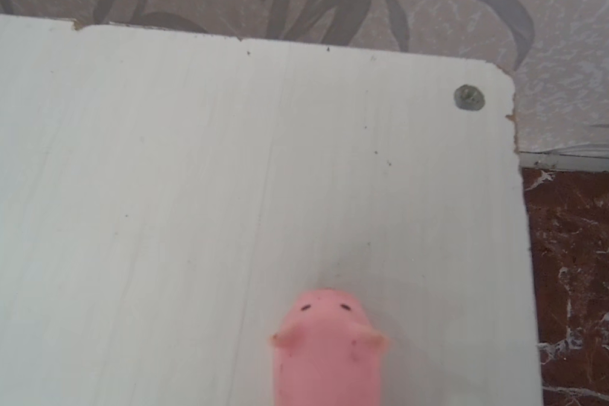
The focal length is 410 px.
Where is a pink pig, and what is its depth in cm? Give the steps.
Location: (326, 343)
Opposite edges: (274, 388), (379, 399)
Span in pixels = sqrt((379 - 274)^2 + (399 - 388)^2) = 106 px
Actual span ≈ 2.8 cm
Depth = focal length * actual span / span in pixels = 410 * 2.8 / 106 = 10.8 cm
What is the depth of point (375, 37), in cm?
42.7
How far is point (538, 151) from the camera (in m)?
0.569
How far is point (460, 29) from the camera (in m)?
0.409
